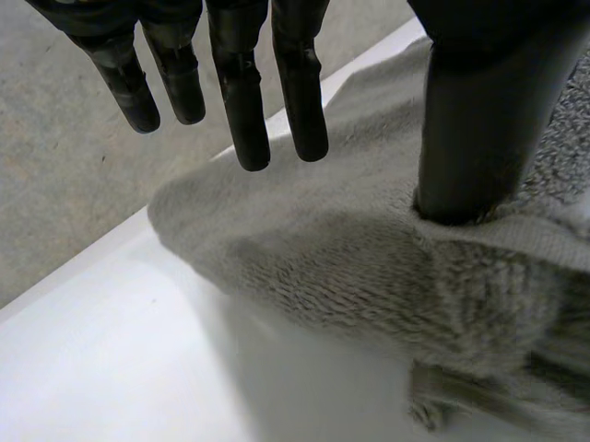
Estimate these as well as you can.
Question: How far into the scene is the spot at pixel (70,219), counting from the camera? In millimeters, please. Leave out the unit.
Answer: 573

Question: Work out how far the spot at pixel (135,190) is from the camera's viewpoint. In millimeters, please. Leave out the unit.
Answer: 609

Question: In this picture, how far from the camera is the spot at pixel (275,119)? In millimeters, please. Leave out the unit.
Answer: 664

Question: Find the distance between the spot at pixel (77,201) and the camera. In millimeters, please. Leave out the unit.
Answer: 572

Question: Between the spot at pixel (70,219) and the spot at pixel (48,106), what's the distance? In millimeters, please. Leave out the unit.
Answer: 173

Question: Could you tell me how far apart the spot at pixel (11,269) and the spot at pixel (77,201) really are? In millimeters, please. Leave out the unit.
Answer: 140

Question: What's the distance between the spot at pixel (275,119) and the spot at pixel (62,42)? In millimeters, please. Leave out the unit.
Answer: 341

Question: Where along the depth axis is the spot at pixel (11,269), counting from the camera? In millimeters, please. Leave out the unit.
Answer: 550

